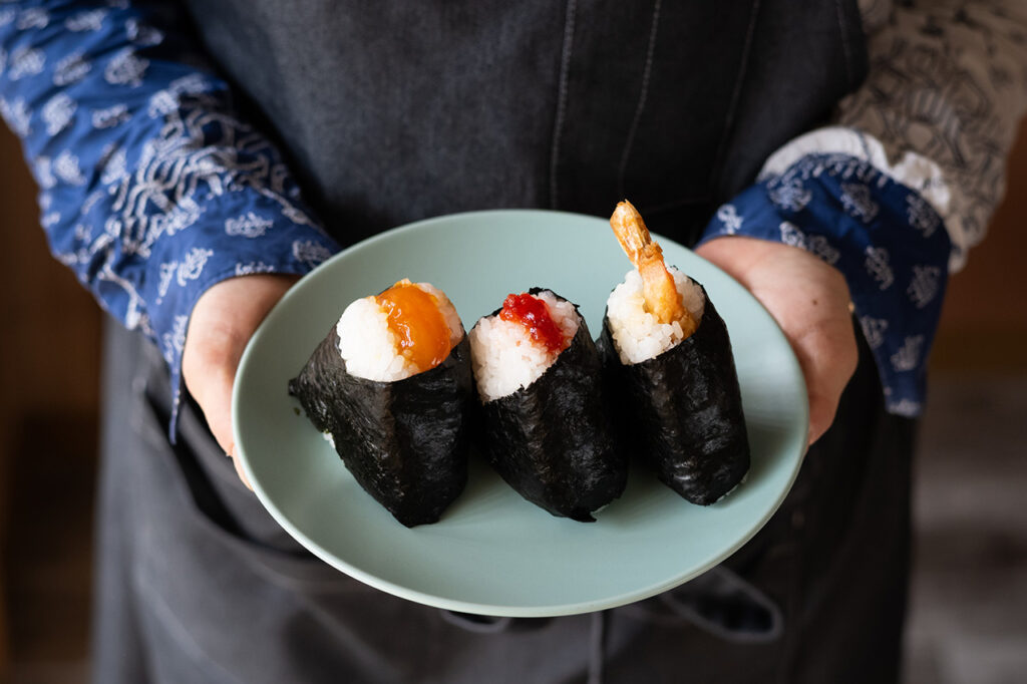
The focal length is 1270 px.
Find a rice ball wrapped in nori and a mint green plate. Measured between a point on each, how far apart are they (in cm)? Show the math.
Rice ball wrapped in nori: at (673, 373), depth: about 51.7 cm
Mint green plate: at (487, 510), depth: about 52.3 cm
Offset across the image: about 9.4 cm
Depth offset = 52.3 - 51.7 = 0.6 cm
Distance = sqrt(offset across the image^2 + depth offset^2) = sqrt(9.4^2 + 0.6^2) = 9.4 cm
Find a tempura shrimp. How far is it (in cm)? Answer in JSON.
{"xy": [650, 268], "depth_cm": 50.5}
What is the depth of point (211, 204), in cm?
61.0
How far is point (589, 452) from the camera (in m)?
0.516
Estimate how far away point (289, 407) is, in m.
0.540
